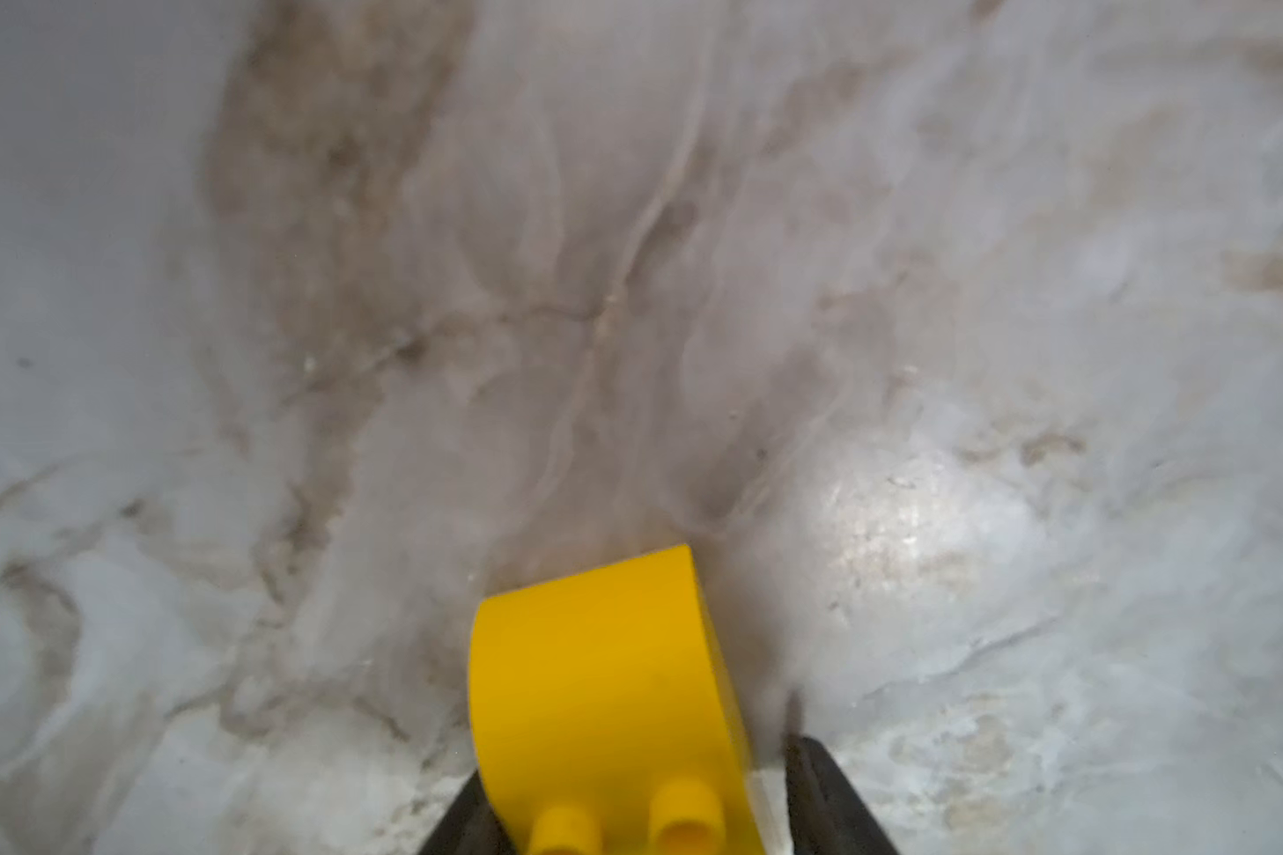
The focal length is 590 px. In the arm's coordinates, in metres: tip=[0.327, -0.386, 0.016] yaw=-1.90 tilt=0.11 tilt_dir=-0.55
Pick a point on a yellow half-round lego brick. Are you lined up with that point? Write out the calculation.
Yellow half-round lego brick: pixel (600, 690)
Spot straight below the gripper: (660, 770)
Error right in the image: about -0.008 m
Error up in the image: about 0.026 m
Image right, in the arm's axes = (cos(yaw), sin(yaw)) = (cos(-1.90), sin(-1.90)) = (-0.323, -0.946)
Image up, in the arm's axes = (-sin(yaw), cos(yaw)) = (0.946, -0.323)
Move = error right * image right + error up * image up = -0.008 * (-0.323, -0.946) + 0.026 * (0.946, -0.323) = (0.027, -0.001) m
Goal = tip + move = (0.327, -0.386) + (0.027, -0.001) = (0.354, -0.387) m
Distance to move = sqrt(0.027^2 + (-0.001)^2) = 0.027 m
Lined up (within 0.02 m)? 0.027 >= 0.02, so no
